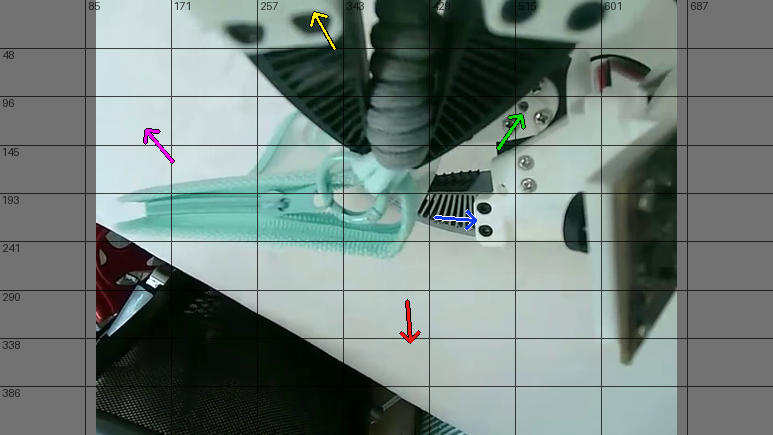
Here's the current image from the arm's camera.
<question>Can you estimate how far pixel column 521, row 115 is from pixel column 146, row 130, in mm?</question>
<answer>409mm</answer>
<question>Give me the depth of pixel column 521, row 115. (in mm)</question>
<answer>144mm</answer>
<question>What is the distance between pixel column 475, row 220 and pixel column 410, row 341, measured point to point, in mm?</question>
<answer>362mm</answer>
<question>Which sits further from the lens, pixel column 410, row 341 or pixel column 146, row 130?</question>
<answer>Pixel column 410, row 341</answer>
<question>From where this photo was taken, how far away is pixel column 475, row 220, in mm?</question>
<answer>167mm</answer>
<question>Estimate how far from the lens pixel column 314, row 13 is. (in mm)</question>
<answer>74mm</answer>
